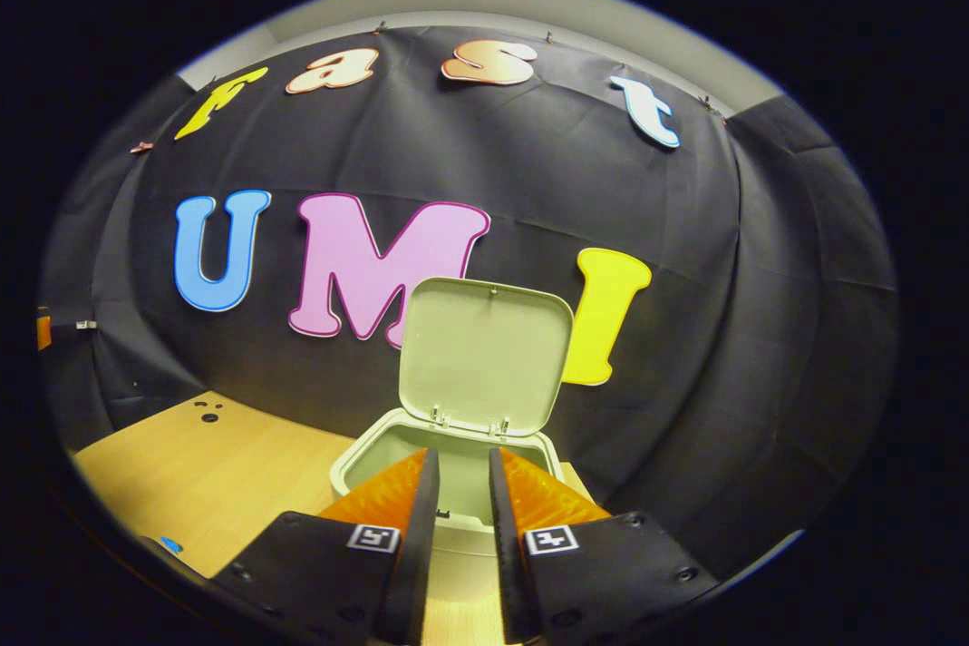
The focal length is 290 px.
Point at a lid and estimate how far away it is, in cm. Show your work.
Position in the image: (488, 329)
Edge pixels: (402, 342), (562, 370)
Size in pixels = √((562 - 402)² + (370 - 342)²) = 162 px
True size ≈ 18.8 cm
Distance from the camera = focal length × true size / size in pixels = 290 × 18.8 / 162 = 33.7 cm
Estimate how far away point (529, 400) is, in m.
0.327
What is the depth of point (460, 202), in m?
0.439
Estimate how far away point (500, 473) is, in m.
0.116
